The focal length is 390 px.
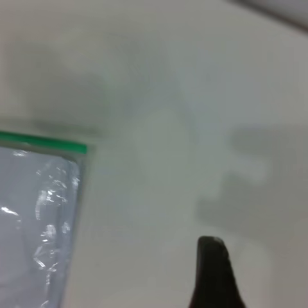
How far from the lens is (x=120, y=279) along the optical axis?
0.414 meters

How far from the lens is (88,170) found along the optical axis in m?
0.414

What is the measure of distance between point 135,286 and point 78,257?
6.8 centimetres

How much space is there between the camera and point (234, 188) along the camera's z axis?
0.398 m

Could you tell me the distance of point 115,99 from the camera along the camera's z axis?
40.8 centimetres

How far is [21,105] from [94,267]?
19.3 centimetres

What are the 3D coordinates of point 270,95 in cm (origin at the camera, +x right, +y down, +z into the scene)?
(11.5, -5.8, 39.2)

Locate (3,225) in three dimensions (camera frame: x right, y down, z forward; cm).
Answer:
(-16.6, 7.8, 42.8)

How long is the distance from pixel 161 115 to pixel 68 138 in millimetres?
103

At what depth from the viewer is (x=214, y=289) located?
0.093 metres

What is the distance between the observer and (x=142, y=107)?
40.6cm

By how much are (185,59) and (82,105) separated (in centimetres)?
11.7

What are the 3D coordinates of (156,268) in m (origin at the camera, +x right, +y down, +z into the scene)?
(0.003, 0.120, 0.410)

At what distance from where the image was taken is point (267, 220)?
0.396 metres

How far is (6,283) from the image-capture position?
429 mm

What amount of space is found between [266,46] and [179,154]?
13.6cm

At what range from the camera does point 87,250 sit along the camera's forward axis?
1.370 feet

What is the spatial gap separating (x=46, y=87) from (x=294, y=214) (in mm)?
286
